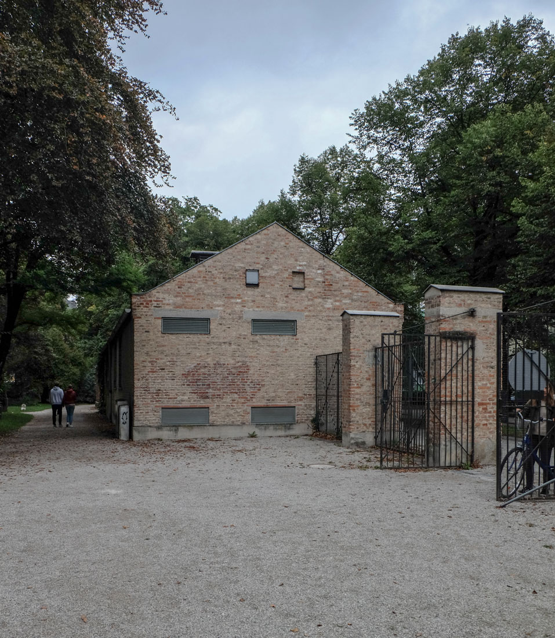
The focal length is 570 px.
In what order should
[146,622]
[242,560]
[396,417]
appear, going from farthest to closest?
[396,417], [242,560], [146,622]

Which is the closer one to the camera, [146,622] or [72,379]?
[146,622]

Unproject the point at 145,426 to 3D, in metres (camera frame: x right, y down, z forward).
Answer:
(-3.92, 3.19, 16.97)

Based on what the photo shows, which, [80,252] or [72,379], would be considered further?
[72,379]

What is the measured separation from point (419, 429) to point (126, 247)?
31.9ft

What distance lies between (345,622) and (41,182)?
11694 mm

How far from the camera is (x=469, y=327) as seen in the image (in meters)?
11.2

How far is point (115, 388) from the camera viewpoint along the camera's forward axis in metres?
25.5

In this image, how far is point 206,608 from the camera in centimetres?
425

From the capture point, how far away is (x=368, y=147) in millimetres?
30141

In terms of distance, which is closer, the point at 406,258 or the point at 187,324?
the point at 187,324

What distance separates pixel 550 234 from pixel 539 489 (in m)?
12.0

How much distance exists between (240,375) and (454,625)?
552 inches

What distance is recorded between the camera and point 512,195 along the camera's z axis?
22516 millimetres

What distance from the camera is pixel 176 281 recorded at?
1752 centimetres

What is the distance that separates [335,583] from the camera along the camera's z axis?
477cm

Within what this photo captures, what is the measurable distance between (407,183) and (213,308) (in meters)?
14.7

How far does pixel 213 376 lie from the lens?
57.6ft

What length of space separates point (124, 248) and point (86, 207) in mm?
4279

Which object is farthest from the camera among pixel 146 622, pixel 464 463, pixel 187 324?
pixel 187 324

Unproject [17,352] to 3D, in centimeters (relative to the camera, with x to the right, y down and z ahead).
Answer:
(-1719, 221, 3784)

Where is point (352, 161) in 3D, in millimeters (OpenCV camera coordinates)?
(4908, -10330, 37531)

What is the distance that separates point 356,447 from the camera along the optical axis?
580 inches
